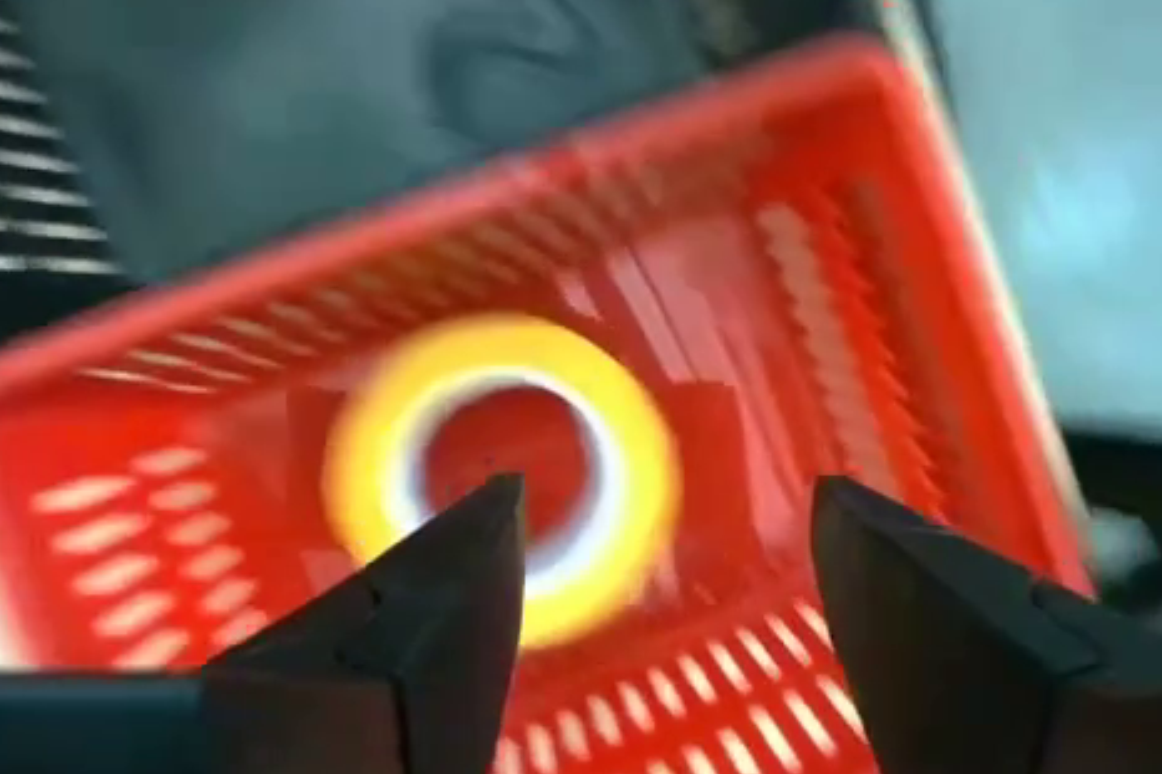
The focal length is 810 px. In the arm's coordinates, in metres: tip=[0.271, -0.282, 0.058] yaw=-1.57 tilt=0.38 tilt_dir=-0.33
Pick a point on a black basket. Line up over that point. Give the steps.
Black basket: pixel (103, 115)
Where the gripper would land: (628, 474)
Error right in the picture ≈ -0.102 m
Error up in the picture ≈ 0.070 m
Picture right, in the arm's axes = (cos(yaw), sin(yaw)) = (cos(-1.57), sin(-1.57)) = (0.001, -1.000)
Picture up, in the arm's axes = (-sin(yaw), cos(yaw)) = (1.000, 0.001)
Move = error right × picture right + error up × picture up = -0.102 × (0.001, -1.000) + 0.070 × (1.000, 0.001) = (0.070, 0.102) m
Goal = tip + move = (0.271, -0.282) + (0.070, 0.102) = (0.341, -0.180) m
Length of the move = √(0.070² + 0.102²) = 0.124 m
Already lined up (within 0.02 m)? 0.124 ≥ 0.02, so no
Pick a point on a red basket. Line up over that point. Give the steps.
Red basket: pixel (730, 230)
Where the gripper would land: (628, 474)
Error right in the picture ≈ 0.022 m
Error up in the picture ≈ 0.047 m
Picture right, in the arm's axes = (cos(yaw), sin(yaw)) = (cos(-1.57), sin(-1.57)) = (0.001, -1.000)
Picture up, in the arm's axes = (-sin(yaw), cos(yaw)) = (1.000, 0.001)
Move = error right × picture right + error up × picture up = 0.022 × (0.001, -1.000) + 0.047 × (1.000, 0.001) = (0.047, -0.022) m
Goal = tip + move = (0.271, -0.282) + (0.047, -0.022) = (0.318, -0.304) m
Length of the move = √(0.047² + (-0.022)²) = 0.052 m
Already lined up (within 0.02 m)? 0.052 ≥ 0.02, so no
